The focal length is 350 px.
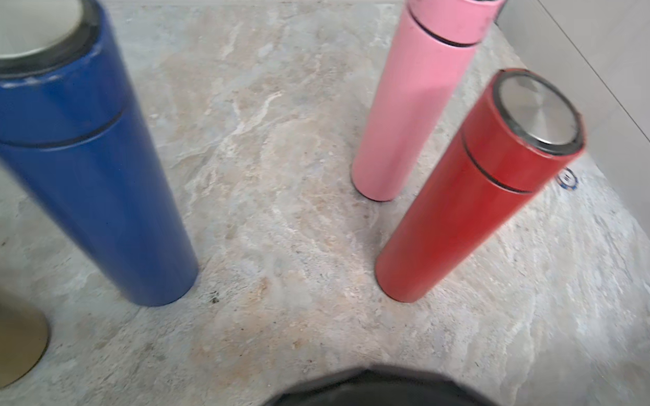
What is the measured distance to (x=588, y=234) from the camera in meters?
0.433

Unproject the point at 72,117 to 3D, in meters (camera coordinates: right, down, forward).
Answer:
(-0.096, -0.030, 0.159)

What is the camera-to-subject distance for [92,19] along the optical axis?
0.160 m

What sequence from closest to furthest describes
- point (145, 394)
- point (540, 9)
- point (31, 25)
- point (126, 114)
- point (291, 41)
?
point (31, 25)
point (126, 114)
point (145, 394)
point (291, 41)
point (540, 9)

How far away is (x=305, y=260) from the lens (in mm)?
356

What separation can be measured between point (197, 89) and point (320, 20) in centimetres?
21.8

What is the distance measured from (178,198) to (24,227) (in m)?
0.119

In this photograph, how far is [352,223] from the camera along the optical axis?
387 mm

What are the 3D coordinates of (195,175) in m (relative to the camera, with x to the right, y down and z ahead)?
(-0.128, -0.023, 0.390)

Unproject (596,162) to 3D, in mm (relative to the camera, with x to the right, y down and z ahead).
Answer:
(474, -67, 556)

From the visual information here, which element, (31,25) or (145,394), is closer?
(31,25)

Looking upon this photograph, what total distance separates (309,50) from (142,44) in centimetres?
19.8

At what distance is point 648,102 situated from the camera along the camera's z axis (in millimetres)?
478

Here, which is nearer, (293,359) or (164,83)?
(293,359)

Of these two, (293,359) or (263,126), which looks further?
(263,126)

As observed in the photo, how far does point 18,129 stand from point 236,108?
0.989ft

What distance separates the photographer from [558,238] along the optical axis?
421 mm

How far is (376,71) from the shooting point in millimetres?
522

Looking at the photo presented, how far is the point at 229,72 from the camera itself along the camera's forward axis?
0.473 meters

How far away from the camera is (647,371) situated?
343mm

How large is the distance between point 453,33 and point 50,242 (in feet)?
1.187

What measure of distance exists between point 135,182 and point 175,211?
6.2cm

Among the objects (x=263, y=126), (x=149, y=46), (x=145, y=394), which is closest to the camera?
(x=145, y=394)
